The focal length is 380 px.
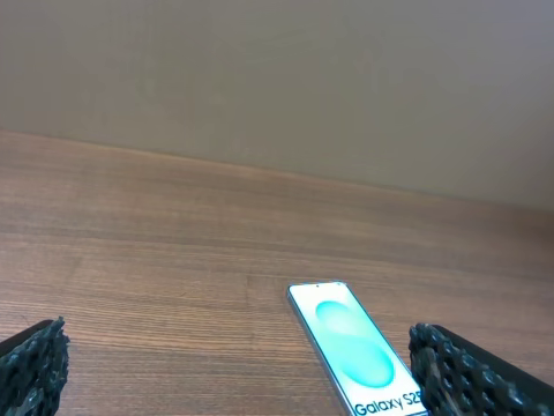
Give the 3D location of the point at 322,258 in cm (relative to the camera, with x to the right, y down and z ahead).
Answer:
(5.3, 6.0, 45.2)

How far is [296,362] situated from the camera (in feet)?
1.018

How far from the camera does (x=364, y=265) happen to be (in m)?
0.460

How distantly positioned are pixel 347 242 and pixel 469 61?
36.1 centimetres

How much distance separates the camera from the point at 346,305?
0.374 meters

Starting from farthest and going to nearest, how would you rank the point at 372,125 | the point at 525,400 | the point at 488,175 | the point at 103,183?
the point at 488,175 → the point at 372,125 → the point at 103,183 → the point at 525,400

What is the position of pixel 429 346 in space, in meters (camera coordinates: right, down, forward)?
(0.038, 0.035, 0.097)

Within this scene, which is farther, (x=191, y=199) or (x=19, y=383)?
(x=191, y=199)

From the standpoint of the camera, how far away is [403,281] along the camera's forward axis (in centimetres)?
45.1

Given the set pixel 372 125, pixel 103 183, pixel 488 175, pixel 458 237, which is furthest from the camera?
pixel 488 175

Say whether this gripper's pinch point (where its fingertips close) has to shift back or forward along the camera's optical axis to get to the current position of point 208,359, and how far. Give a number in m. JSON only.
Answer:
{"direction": "forward", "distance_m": 0.194}

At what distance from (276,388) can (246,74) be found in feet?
1.449

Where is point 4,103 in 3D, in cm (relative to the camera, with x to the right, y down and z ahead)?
(-40.9, -15.7, 52.5)

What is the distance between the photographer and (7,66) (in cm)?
50.1

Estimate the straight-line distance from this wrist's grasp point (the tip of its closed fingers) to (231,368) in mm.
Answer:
215

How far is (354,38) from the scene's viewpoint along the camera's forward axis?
56.2cm

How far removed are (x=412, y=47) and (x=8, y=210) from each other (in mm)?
589

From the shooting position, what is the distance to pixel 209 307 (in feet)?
1.106

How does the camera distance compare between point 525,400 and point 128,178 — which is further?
point 128,178

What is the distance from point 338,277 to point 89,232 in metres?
0.277

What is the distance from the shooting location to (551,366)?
386 mm

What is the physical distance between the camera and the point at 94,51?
51.1 centimetres

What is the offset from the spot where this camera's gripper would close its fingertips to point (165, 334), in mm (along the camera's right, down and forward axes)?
(-82, 69, 203)

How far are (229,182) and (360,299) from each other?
0.269 m

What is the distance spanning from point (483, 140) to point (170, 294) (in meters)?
0.611

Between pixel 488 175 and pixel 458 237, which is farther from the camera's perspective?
pixel 488 175

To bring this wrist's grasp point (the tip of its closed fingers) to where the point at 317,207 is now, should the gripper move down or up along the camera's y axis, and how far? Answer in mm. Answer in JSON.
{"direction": "up", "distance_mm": 35}
